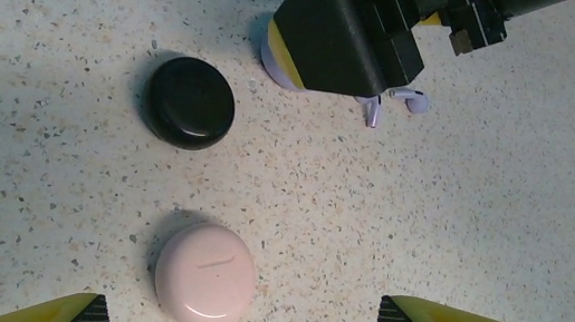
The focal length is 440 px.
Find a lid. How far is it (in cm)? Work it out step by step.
Location: (188, 94)
Edge pixels: (189, 58), (189, 148)
Apparent size = 148 - 58 = 90 px
Physical size ≈ 4.7 cm
Distance from the camera = focal length * physical size / apparent size = 440 * 4.7 / 90 = 23.0 cm
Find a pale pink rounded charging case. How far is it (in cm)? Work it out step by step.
Location: (205, 275)
Edge pixels: (155, 277), (255, 277)
Apparent size = 255 - 155 = 100 px
Physical size ≈ 4.8 cm
Distance from the camera = focal length * physical size / apparent size = 440 * 4.8 / 100 = 21.1 cm
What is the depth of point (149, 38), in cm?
23.7
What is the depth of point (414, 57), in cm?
17.8
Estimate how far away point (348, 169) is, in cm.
28.9
